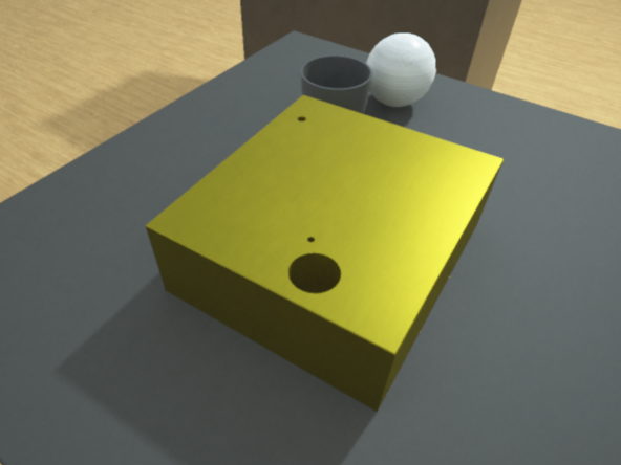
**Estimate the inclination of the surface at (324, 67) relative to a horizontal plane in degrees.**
88

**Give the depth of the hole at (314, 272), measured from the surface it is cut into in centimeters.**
2.6

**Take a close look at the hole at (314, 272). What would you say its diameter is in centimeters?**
2.8

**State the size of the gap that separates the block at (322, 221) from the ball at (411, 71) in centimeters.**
10.0

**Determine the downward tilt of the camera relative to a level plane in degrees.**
45

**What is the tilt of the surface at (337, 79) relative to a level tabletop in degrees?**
84

